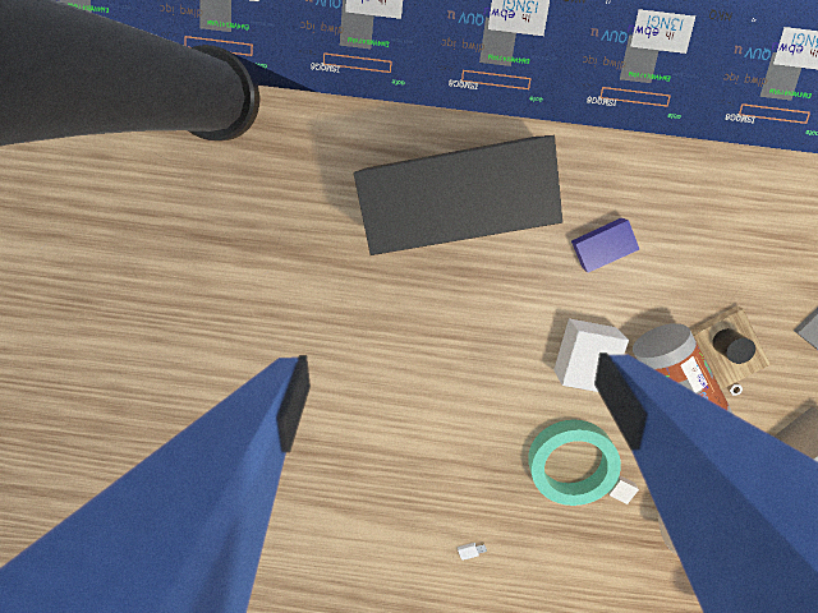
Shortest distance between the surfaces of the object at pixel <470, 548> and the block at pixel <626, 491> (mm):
174
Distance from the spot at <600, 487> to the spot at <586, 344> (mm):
199
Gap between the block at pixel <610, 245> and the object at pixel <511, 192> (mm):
48
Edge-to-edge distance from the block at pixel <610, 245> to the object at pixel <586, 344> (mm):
60
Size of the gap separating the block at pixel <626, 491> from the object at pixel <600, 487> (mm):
10
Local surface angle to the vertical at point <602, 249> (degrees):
90
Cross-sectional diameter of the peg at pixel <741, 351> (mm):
30
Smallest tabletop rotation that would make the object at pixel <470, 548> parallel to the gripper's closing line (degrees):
19
